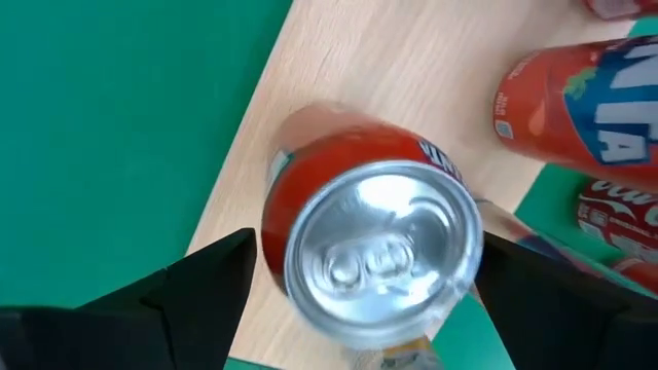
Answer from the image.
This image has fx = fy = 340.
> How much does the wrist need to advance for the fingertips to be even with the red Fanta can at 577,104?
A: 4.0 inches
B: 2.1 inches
B
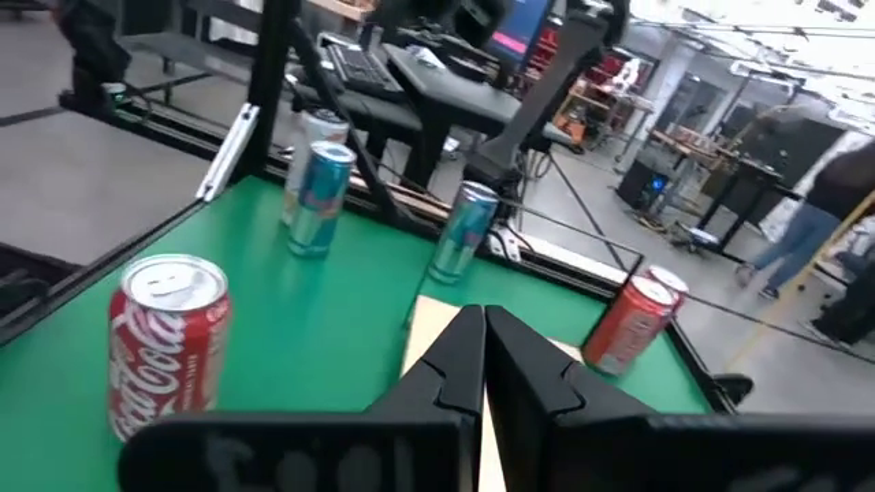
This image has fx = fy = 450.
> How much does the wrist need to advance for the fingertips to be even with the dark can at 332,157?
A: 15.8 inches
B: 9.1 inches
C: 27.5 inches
A
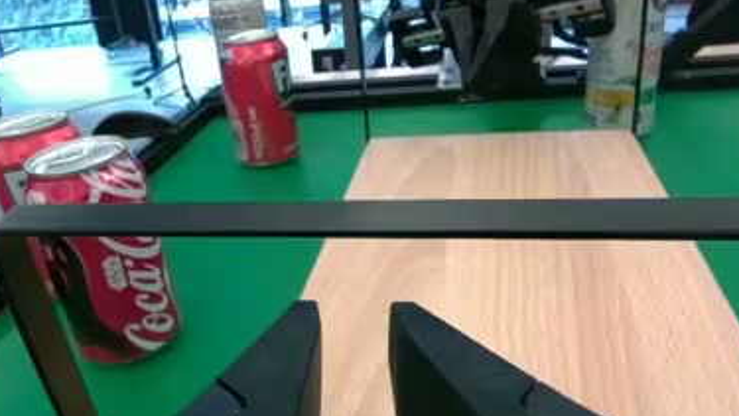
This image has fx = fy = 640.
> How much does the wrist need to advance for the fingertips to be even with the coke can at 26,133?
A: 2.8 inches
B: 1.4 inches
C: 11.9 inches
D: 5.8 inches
C
